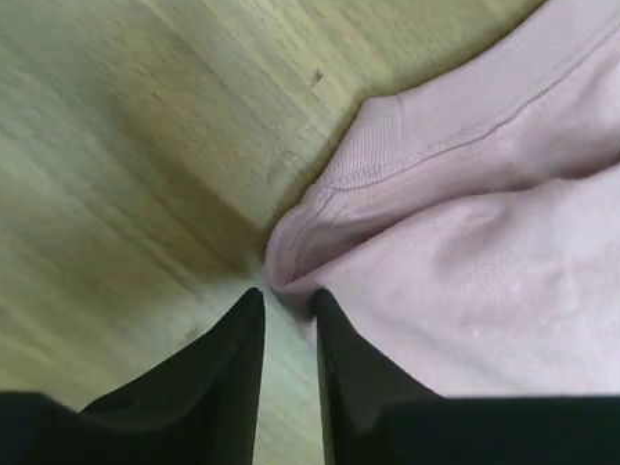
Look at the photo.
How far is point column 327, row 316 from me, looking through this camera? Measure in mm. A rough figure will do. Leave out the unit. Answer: 120
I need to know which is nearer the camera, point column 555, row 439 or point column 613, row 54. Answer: point column 555, row 439
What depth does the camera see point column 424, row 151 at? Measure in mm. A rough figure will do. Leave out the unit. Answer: 159
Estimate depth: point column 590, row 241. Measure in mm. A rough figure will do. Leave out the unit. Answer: 179
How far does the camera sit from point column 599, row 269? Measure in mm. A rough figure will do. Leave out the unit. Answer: 185
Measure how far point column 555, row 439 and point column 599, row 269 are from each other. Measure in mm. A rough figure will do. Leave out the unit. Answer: 175
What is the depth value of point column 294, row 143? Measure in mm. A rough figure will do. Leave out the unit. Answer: 150
